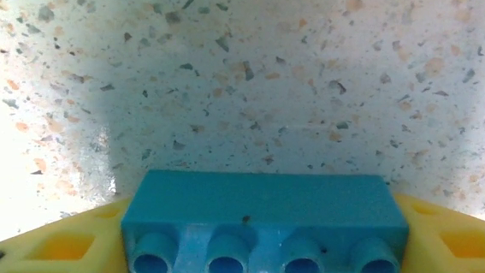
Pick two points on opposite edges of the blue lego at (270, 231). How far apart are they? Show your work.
Real size ≈ 6.4 cm
Edges: (122, 231), (408, 231)
Size in the image = 408 − 122 = 286 px
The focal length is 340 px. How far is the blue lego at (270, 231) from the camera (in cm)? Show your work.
Depth = focal length × real size / size in the image = 340 × 6.4 / 286 = 7.6 cm
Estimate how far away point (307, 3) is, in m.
0.074
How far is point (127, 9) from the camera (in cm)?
7.5
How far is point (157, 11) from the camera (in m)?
0.075
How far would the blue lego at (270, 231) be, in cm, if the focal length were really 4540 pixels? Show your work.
Depth = focal length × real size / size in the image = 4540 × 6.4 / 286 = 101.6 cm
